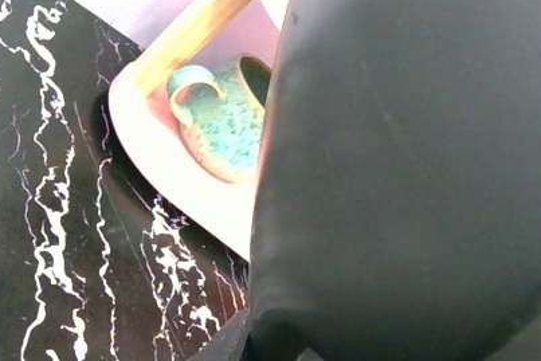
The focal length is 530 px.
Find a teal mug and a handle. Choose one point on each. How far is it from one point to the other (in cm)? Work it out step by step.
Teal mug: pixel (219, 112), depth: about 44.2 cm
Handle: pixel (189, 75), depth: about 41.3 cm
Offset across the image: about 2.8 cm
Depth offset = 44.2 - 41.3 = 2.9 cm
Total distance = sqrt(offset across the image^2 + depth offset^2) = sqrt(2.8^2 + 2.9^2) = 4.0 cm
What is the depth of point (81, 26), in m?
0.494
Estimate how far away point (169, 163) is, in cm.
44.9
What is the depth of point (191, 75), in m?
0.413
